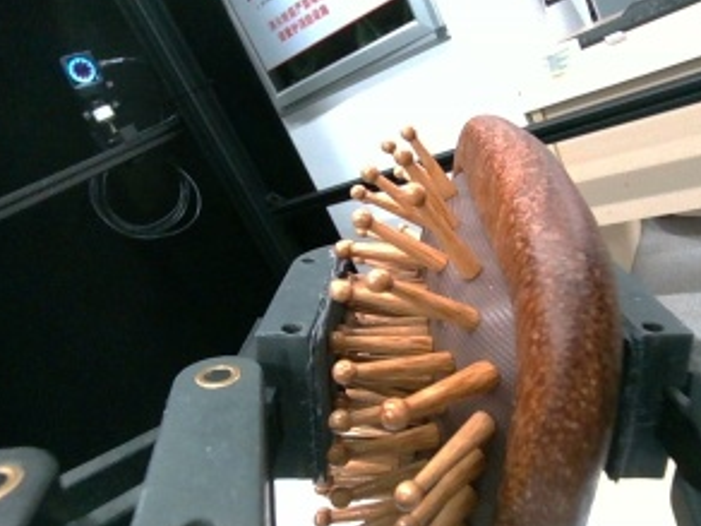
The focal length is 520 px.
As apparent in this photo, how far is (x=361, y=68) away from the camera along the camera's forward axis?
4.534ft

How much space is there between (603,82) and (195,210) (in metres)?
1.09

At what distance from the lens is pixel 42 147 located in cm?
125.6

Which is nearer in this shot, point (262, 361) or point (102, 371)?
point (262, 361)

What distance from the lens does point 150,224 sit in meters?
1.43

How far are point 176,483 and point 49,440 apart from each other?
137.7 cm

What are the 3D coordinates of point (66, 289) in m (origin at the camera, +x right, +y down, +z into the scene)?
(-0.654, 0.060, 1.275)

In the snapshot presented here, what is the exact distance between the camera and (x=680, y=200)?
3.845 ft

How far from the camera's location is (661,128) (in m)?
1.10

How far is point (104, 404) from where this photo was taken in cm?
130.4

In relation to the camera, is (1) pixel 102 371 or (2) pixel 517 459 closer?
(2) pixel 517 459

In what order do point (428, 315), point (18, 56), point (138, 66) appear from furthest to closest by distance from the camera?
1. point (138, 66)
2. point (18, 56)
3. point (428, 315)

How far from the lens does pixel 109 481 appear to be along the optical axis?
6.9cm

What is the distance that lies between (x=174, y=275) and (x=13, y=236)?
368 millimetres

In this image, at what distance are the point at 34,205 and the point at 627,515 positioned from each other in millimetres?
1288

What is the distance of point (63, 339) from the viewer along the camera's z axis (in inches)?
49.66

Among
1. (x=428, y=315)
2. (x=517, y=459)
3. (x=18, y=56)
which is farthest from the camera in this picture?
(x=18, y=56)

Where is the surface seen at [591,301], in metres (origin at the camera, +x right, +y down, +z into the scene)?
(0.031, 0.005, 0.064)

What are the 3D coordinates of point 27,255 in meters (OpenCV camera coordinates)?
(-0.711, -0.017, 1.228)

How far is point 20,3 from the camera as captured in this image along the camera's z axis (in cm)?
122.1

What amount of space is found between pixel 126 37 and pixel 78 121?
0.25m

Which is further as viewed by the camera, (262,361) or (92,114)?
(92,114)

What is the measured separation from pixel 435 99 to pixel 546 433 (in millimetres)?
1348
